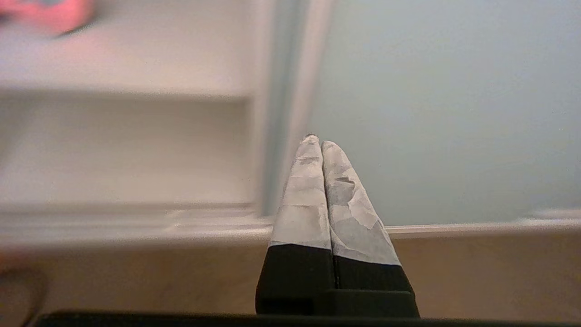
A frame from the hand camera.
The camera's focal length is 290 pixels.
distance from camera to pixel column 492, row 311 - 937 millimeters
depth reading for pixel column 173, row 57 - 571 millimeters
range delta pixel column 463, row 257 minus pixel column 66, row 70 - 513 millimeters
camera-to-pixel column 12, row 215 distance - 832 millimeters
